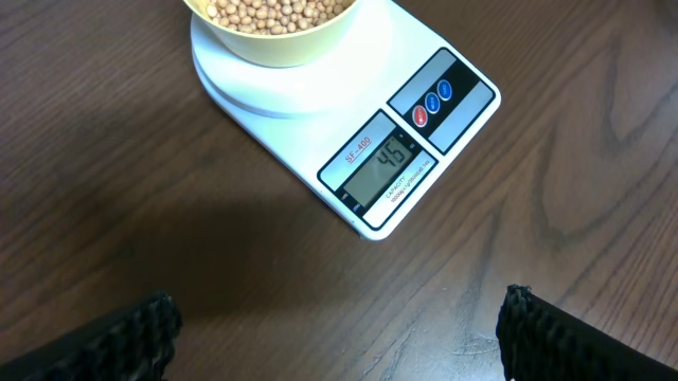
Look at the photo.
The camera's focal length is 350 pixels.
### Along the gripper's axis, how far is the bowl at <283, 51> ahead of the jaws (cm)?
about 15.6 centimetres

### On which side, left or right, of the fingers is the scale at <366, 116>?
right

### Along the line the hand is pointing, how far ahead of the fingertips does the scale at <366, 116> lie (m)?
about 0.166 metres

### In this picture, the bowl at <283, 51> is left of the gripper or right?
left

